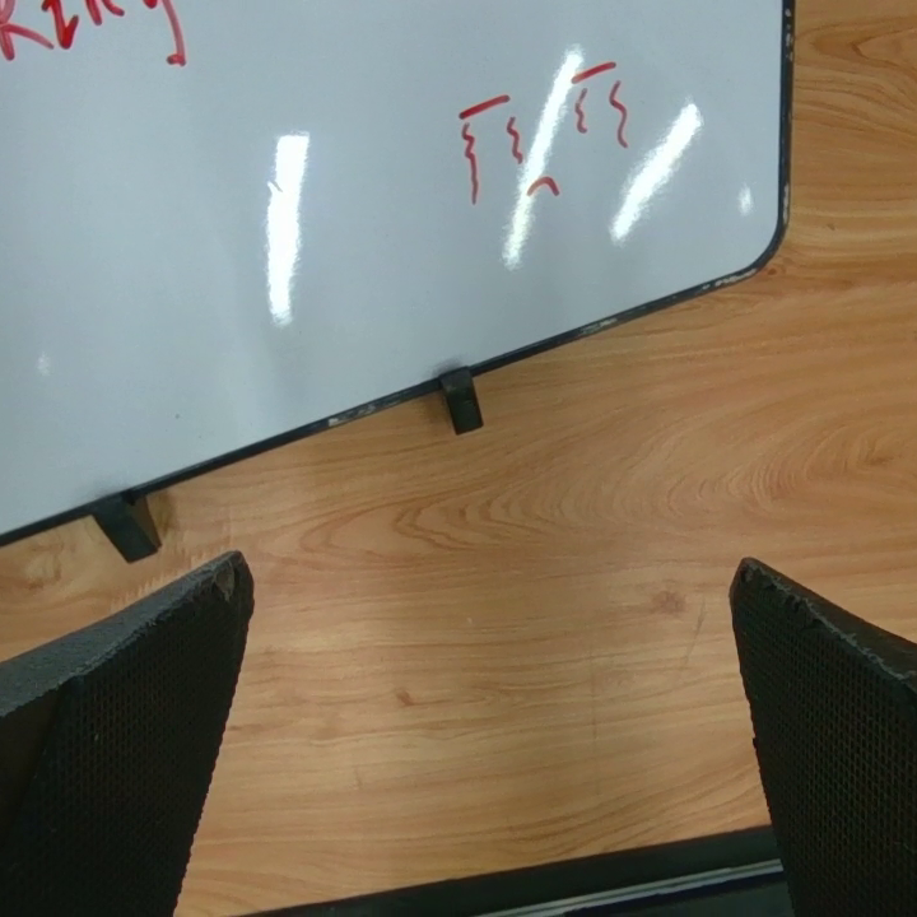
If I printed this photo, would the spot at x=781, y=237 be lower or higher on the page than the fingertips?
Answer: higher
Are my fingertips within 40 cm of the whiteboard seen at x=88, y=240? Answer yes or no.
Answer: yes
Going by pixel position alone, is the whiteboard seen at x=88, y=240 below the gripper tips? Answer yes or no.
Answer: no
